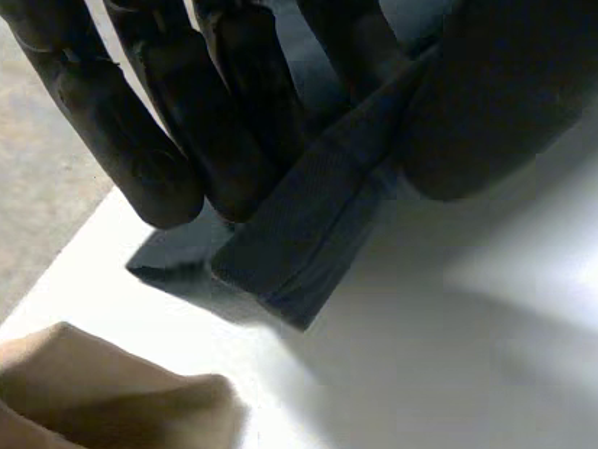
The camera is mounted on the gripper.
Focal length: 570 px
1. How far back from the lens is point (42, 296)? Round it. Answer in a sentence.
Measured from the camera, point (42, 296) is 54 cm away.
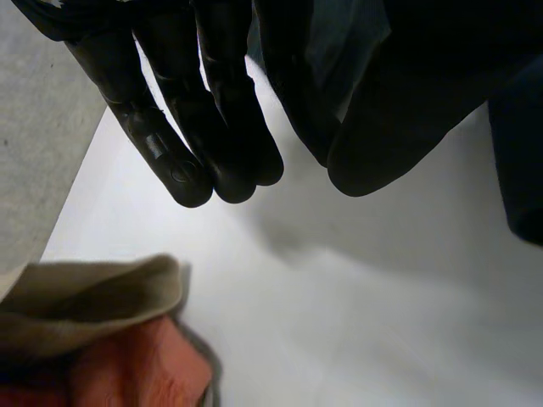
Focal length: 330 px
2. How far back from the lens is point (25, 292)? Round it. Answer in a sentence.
Measured from the camera, point (25, 292) is 15 cm away.
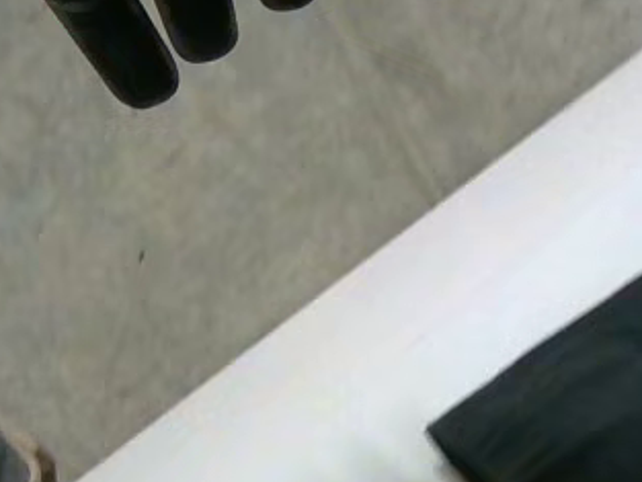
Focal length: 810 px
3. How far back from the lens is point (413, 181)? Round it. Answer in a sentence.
Measured from the camera, point (413, 181) is 63 cm away.
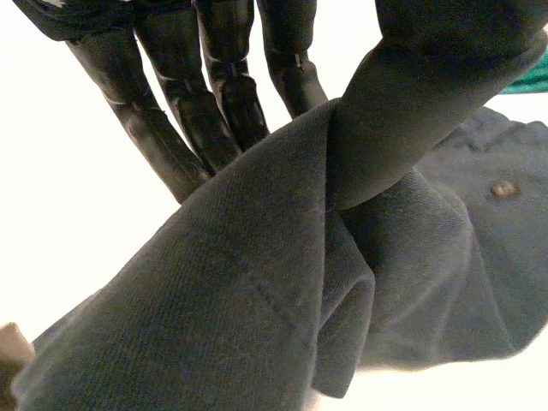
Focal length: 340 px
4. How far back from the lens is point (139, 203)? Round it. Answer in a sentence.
Measured from the camera, point (139, 203) is 54 cm away.
